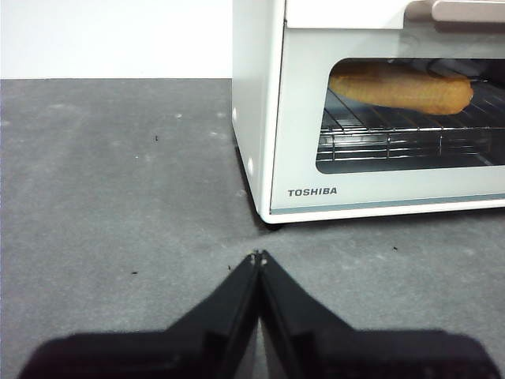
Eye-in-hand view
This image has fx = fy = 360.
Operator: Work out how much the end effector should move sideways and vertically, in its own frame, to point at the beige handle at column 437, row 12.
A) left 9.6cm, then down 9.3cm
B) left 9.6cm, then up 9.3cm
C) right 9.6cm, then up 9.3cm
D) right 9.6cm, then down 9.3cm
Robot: C
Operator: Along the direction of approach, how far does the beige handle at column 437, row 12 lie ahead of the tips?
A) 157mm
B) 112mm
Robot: B
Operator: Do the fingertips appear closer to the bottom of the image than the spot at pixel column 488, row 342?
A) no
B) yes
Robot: A
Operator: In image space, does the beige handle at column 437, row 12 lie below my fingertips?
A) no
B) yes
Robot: A
